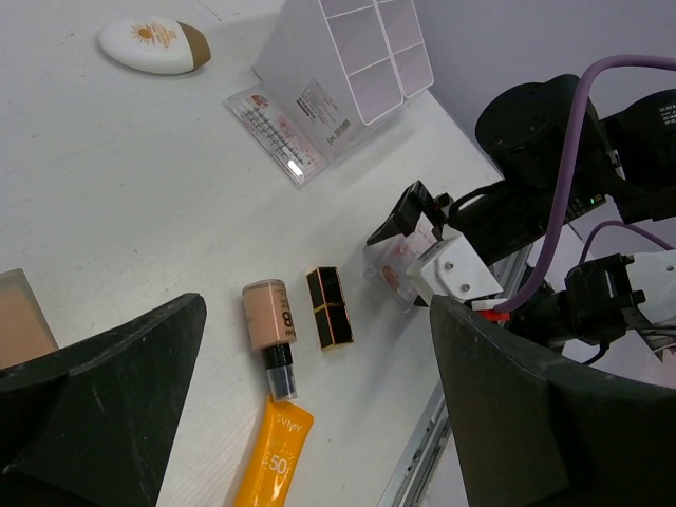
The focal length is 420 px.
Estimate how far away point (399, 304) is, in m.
0.455
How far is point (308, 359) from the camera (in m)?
0.371
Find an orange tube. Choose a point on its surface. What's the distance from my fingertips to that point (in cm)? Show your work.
Where the fingertips would meet: pixel (315, 304), depth ~ 14.9 cm
Orange tube: pixel (287, 423), depth ~ 32.3 cm
Ahead = object depth - fingertip depth = 32.3 - 14.9 = 17.4 cm
Right of the fingertips ~ -2.8 cm
Down from the fingertips ~ 11.3 cm
Straight-line distance = sqrt(ahead**2 + right**2 + down**2) = sqrt(17.4**2 + (-2.8)**2 + 11.3**2) = 20.9 cm
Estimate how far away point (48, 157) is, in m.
0.315
